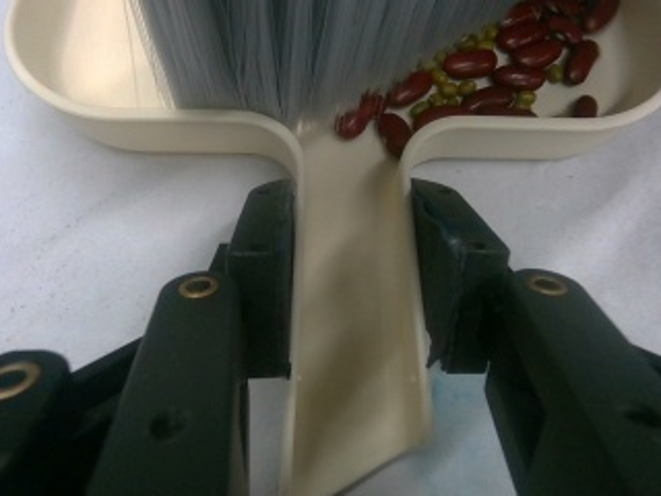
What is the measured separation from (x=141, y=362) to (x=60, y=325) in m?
0.07

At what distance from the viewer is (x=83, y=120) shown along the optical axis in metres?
0.10

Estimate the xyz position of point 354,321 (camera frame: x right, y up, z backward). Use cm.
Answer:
(0.5, -1.6, -10.0)

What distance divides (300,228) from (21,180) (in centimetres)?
8.2

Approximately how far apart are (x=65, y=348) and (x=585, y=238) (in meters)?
0.13

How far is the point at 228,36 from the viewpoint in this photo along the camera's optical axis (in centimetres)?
8.0

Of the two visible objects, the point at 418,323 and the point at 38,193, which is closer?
the point at 418,323

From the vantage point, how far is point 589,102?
115 millimetres

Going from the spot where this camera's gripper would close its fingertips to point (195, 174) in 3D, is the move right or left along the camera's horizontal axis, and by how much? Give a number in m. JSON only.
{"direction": "left", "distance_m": 0.041}

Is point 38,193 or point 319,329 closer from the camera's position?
point 319,329

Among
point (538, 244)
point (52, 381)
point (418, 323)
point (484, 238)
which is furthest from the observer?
point (538, 244)

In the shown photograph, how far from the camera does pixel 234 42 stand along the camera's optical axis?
0.268 ft

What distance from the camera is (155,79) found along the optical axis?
124mm

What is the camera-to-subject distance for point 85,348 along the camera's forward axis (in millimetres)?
106

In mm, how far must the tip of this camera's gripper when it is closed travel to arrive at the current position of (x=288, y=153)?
23

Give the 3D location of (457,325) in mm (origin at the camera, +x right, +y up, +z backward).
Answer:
(21, -13, -73)

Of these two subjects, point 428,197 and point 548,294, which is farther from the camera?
point 428,197

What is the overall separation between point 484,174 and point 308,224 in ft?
0.17

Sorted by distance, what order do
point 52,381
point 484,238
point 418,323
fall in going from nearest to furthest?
point 52,381, point 484,238, point 418,323

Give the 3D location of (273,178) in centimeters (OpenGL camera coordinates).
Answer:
(-1.4, 1.7, -11.3)

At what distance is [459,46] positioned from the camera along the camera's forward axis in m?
0.12

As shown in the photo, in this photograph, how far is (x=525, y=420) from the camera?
61mm

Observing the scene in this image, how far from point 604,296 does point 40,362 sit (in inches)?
4.67

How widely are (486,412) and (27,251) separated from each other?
0.12m

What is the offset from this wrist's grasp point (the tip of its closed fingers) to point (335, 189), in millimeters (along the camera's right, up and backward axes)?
(-3, 10, -3)

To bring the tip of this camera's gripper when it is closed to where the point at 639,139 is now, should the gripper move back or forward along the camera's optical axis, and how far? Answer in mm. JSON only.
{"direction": "forward", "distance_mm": 20}

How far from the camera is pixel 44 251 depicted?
0.374 feet
